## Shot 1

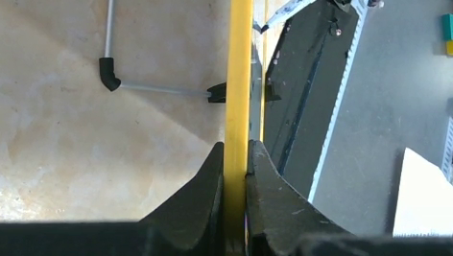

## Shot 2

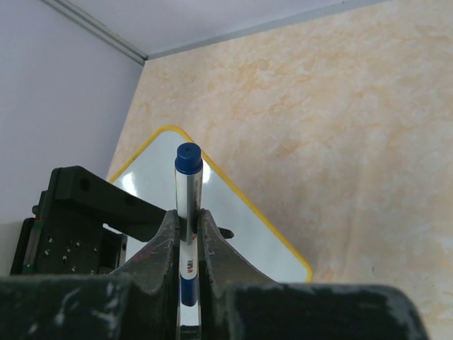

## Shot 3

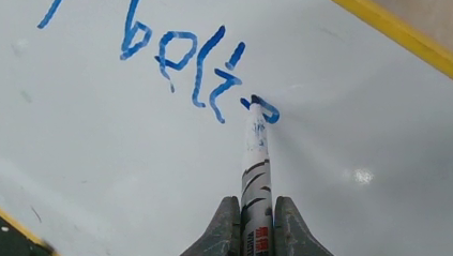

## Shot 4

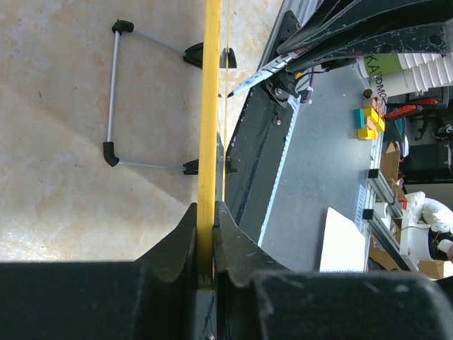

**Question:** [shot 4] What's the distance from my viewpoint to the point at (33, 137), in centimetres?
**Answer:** roughly 25.3 centimeters

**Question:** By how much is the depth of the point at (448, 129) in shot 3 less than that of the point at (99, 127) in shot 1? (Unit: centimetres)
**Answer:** 15.0 centimeters

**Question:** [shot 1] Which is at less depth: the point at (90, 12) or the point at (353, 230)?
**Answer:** the point at (90, 12)

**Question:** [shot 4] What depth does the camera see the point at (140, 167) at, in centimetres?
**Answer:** roughly 33.0 centimeters

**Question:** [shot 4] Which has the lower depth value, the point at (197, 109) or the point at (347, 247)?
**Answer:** the point at (197, 109)

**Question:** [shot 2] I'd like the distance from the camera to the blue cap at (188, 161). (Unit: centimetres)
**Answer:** roughly 10.8 centimeters

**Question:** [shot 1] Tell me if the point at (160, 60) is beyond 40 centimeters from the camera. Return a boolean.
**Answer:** false

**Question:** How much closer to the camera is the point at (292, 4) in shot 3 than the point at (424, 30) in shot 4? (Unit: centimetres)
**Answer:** 3.2 centimeters

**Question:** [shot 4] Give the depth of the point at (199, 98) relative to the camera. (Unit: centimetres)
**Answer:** roughly 40.8 centimeters

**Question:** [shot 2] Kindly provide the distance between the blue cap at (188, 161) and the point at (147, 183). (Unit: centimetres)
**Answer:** roughly 30.5 centimeters

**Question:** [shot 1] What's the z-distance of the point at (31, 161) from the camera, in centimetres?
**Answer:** roughly 27.7 centimeters

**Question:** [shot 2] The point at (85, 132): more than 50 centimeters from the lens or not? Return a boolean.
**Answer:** true

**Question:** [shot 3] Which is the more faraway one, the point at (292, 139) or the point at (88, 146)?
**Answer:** the point at (88, 146)

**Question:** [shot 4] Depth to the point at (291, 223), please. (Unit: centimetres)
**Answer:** roughly 55.3 centimeters

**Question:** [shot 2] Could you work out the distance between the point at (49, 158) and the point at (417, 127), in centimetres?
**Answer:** roughly 82.9 centimeters

